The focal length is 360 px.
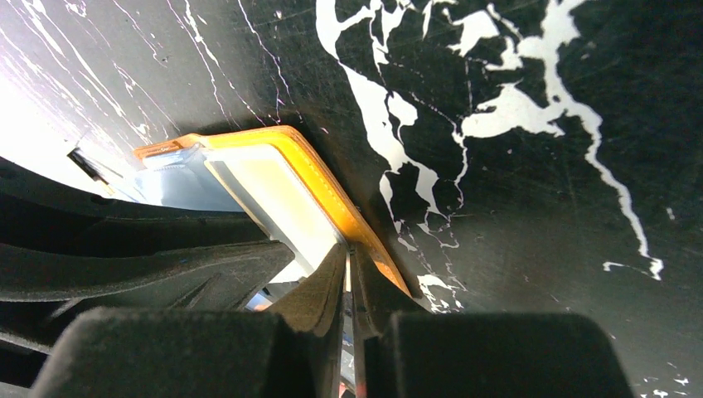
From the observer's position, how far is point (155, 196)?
0.22 meters

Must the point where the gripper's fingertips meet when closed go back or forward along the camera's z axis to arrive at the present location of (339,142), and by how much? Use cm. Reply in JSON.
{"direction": "back", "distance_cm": 4.3}

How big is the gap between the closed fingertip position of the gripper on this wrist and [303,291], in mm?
58

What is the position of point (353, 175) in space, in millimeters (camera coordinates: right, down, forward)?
(0, -9, 115)

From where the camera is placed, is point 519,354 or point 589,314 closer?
point 519,354

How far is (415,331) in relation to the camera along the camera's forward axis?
38 mm

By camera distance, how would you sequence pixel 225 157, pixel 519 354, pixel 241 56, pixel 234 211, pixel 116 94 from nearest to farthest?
pixel 519 354, pixel 241 56, pixel 225 157, pixel 234 211, pixel 116 94

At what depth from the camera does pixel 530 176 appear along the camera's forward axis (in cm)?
7.4

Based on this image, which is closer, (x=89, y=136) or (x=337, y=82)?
(x=337, y=82)

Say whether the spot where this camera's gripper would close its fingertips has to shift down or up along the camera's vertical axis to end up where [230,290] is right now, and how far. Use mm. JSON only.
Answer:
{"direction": "down", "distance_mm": 22}

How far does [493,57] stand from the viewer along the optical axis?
0.199 ft

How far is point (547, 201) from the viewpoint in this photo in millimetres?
76

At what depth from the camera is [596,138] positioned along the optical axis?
60 mm

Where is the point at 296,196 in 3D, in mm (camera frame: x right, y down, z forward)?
(-21, -2, 134)

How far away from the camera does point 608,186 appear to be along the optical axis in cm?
6.5

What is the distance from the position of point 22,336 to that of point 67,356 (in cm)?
11.6

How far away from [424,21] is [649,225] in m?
0.06

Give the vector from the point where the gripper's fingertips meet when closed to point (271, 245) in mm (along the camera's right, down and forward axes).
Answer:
(-36, 1, 21)

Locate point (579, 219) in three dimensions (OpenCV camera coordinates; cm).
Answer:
(4.8, 0.3, 7.5)

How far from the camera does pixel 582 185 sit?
69mm

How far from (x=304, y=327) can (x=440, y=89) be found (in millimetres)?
53

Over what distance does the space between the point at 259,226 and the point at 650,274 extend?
0.15m

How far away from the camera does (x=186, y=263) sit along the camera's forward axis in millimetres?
144

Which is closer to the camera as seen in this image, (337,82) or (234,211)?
(337,82)

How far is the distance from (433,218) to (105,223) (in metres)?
0.14

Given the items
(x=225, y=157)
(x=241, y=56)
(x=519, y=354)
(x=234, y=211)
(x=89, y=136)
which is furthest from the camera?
(x=89, y=136)

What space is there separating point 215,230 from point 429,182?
11.8 cm
